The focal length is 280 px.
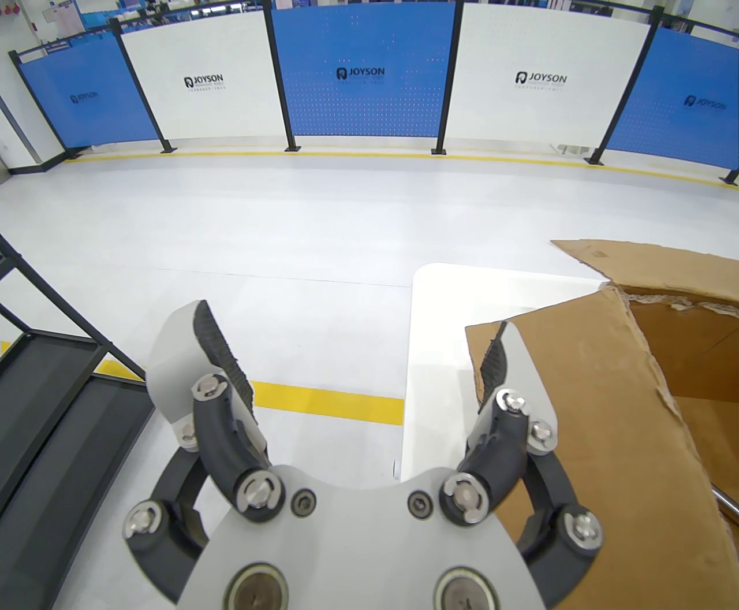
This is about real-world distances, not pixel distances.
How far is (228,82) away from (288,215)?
1.687 meters

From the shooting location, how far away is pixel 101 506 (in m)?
0.802

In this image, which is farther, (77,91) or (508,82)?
(77,91)

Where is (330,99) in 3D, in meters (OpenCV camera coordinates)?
(-0.255, -1.921, 2.435)

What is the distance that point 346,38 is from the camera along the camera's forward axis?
2.102 m

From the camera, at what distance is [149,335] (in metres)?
1.258

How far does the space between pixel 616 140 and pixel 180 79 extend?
4113 mm

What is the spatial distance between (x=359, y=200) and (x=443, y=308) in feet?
6.042

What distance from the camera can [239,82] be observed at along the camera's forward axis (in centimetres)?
241.9

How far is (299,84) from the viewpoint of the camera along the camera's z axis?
237.7 centimetres

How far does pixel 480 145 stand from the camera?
2.551 meters

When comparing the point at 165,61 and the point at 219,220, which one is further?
the point at 165,61

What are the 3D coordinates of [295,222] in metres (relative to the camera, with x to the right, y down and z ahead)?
(-0.422, -0.600, 1.858)

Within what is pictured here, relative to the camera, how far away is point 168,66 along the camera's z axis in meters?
2.370

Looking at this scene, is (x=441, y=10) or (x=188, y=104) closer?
(x=441, y=10)

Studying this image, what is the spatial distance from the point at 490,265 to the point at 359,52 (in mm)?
2091

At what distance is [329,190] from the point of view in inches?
85.01

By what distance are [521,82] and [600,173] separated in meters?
1.078

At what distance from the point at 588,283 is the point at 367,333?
2.941 feet

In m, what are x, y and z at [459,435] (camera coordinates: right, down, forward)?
(0.108, 0.132, 0.292)

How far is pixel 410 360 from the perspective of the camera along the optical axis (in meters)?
0.353
